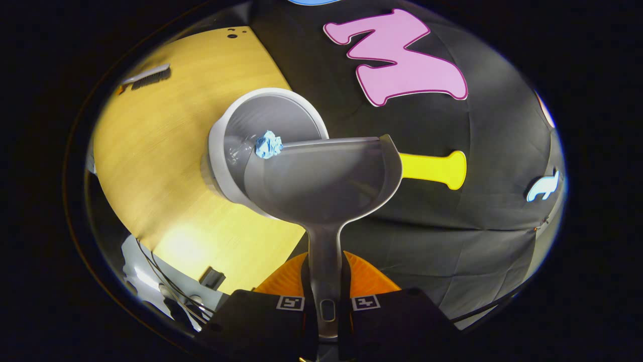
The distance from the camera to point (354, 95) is 379 mm.
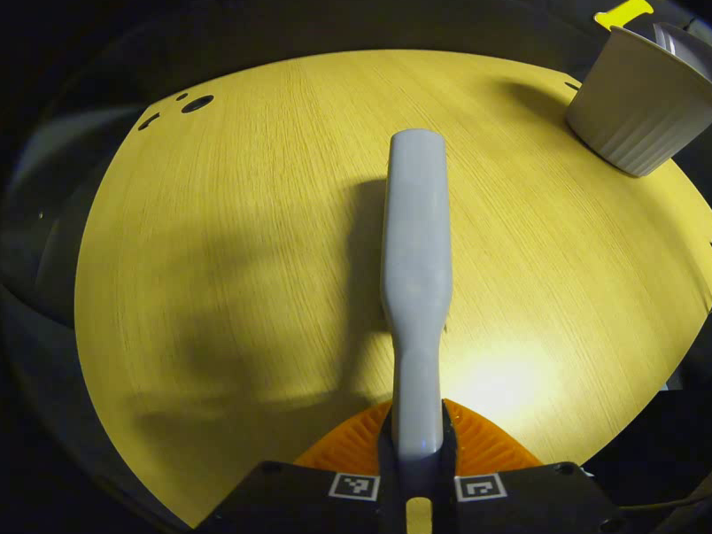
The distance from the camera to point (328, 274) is 201 mm.
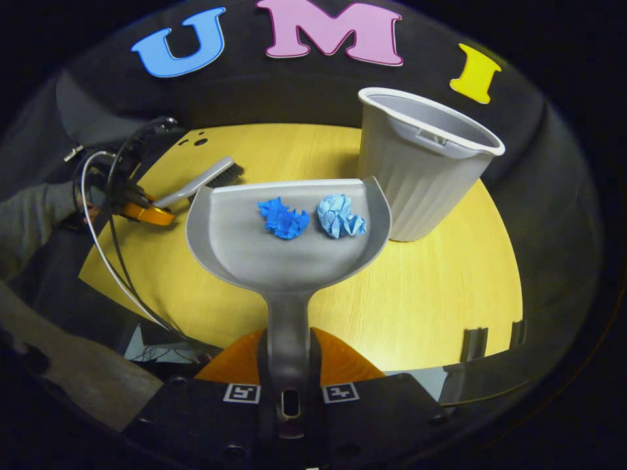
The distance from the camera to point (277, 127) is 612 mm.
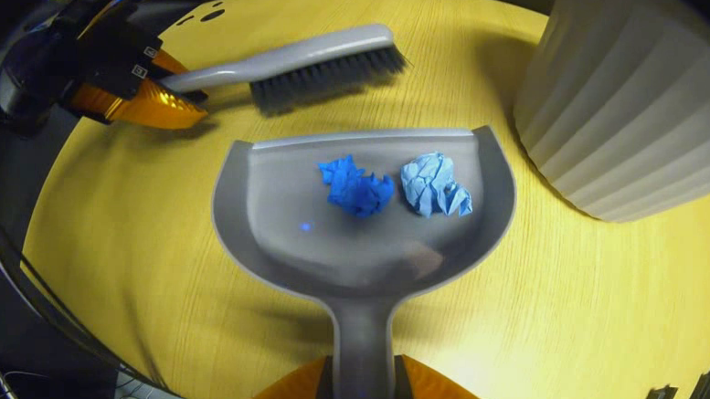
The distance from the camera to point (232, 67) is 188 mm.
